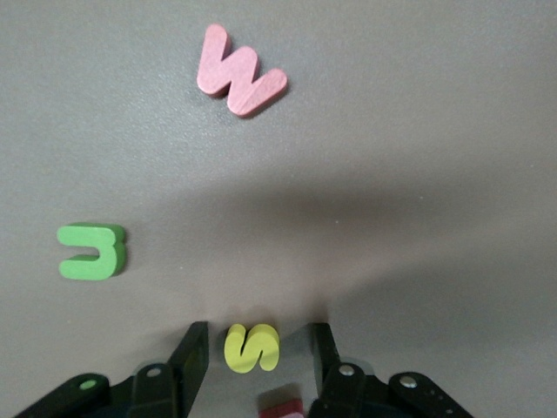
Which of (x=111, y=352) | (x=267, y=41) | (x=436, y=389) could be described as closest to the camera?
(x=436, y=389)

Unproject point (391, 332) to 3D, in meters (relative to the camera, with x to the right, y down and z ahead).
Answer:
(0.051, 0.055, 0.154)

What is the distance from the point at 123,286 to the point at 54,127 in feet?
0.236

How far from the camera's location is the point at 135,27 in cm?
13.1

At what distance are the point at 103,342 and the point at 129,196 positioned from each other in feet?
0.227

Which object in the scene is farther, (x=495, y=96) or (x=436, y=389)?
(x=495, y=96)

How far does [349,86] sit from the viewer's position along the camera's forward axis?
0.445 ft

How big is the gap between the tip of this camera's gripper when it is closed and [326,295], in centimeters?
4.2

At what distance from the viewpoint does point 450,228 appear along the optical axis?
5.77 inches

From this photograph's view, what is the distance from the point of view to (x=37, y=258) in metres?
0.145

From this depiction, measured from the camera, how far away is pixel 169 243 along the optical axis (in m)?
0.145

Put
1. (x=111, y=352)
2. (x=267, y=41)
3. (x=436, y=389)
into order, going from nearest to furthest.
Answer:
1. (x=436, y=389)
2. (x=267, y=41)
3. (x=111, y=352)

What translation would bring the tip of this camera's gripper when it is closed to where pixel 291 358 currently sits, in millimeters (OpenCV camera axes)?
(15, 5, -9)

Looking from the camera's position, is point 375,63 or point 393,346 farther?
point 393,346

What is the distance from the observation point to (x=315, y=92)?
5.35 inches

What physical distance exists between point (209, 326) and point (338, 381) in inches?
2.64

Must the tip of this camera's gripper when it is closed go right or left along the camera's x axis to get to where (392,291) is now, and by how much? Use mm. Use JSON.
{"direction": "right", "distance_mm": 60}

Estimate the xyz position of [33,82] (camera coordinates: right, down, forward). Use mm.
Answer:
(-99, -52, 133)

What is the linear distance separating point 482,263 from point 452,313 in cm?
2.6

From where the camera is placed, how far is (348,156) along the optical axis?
14.1 cm

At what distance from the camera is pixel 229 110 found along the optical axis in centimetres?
13.7

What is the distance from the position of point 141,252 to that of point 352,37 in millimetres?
125

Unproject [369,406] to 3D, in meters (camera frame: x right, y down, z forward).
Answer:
(0.027, 0.060, 0.104)

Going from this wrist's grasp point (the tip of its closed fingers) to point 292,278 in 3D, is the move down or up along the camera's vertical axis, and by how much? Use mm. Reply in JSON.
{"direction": "up", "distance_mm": 33}

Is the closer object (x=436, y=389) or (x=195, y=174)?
(x=436, y=389)

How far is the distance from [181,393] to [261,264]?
0.057m

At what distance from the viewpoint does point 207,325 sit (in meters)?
0.152
